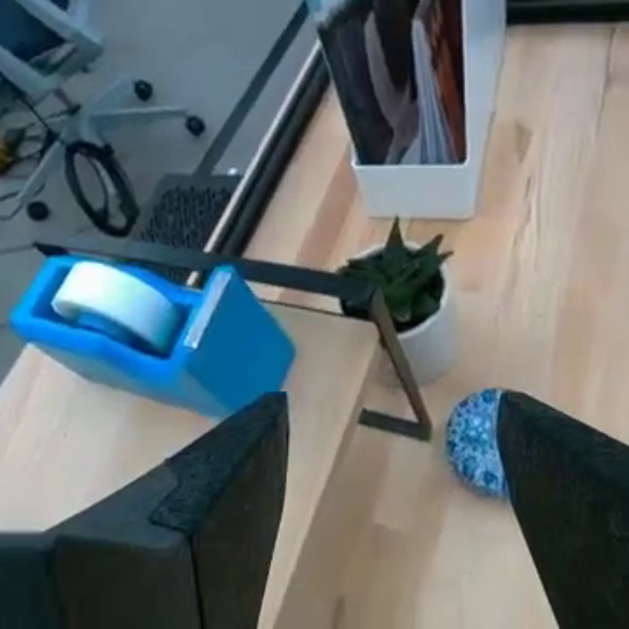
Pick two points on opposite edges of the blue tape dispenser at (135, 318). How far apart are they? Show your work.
Physical size ≈ 12.3 cm
Edge pixels: (29, 289), (290, 361)
Size in the image = √((290 - 29)² + (361 - 289)²) = 271 px
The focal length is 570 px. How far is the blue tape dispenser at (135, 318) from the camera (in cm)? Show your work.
Distance = focal length × physical size / size in the image = 570 × 12.3 / 271 = 25.9 cm
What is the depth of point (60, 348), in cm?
24.4
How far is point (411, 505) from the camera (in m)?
0.360
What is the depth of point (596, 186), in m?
0.447
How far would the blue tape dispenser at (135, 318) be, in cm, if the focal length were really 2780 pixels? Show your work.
Distance = focal length × physical size / size in the image = 2780 × 12.3 / 271 = 126.2 cm
